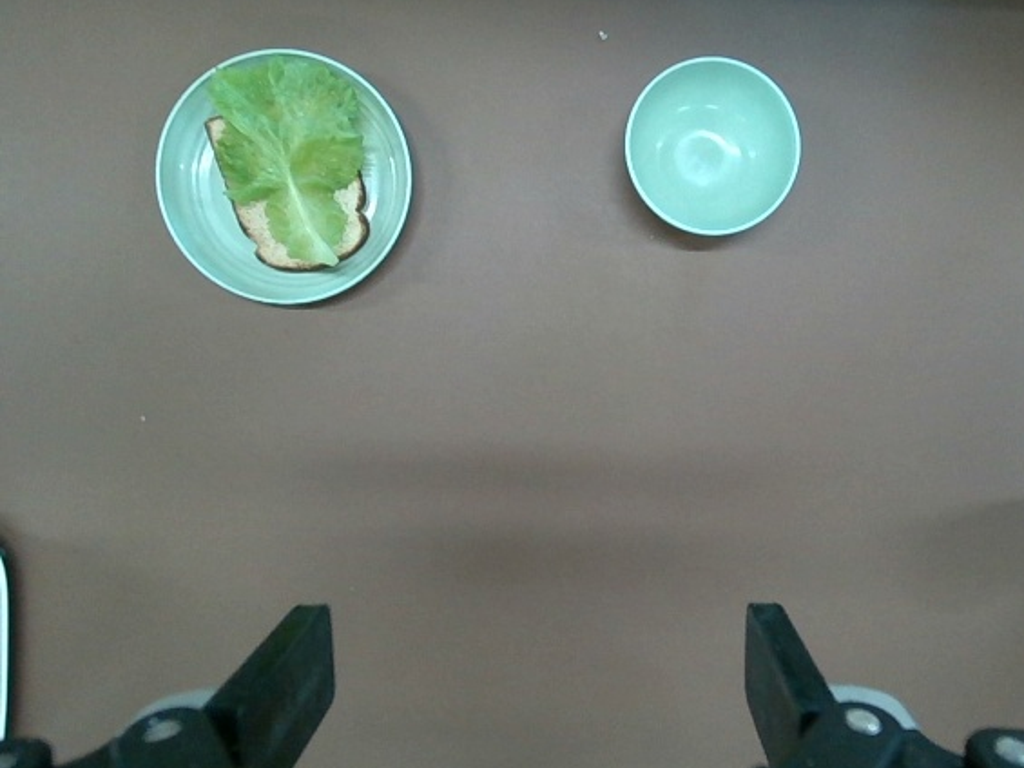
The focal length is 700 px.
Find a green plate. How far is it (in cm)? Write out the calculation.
Location: (207, 232)
Endpoints: (156, 176), (410, 176)
Apparent size = 410 - 156 = 254 px
Physical size ≈ 19.9 cm
Depth = focal length × physical size / apparent size = 700 × 19.9 / 254 = 54.8 cm
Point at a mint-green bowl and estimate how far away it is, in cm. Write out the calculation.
Location: (711, 136)
Endpoints: (713, 57), (713, 234)
Apparent size = 234 - 57 = 177 px
Physical size ≈ 13.5 cm
Depth = focal length × physical size / apparent size = 700 × 13.5 / 177 = 53.4 cm
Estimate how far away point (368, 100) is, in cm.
55.7
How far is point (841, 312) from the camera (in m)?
0.60
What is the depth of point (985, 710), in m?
0.62
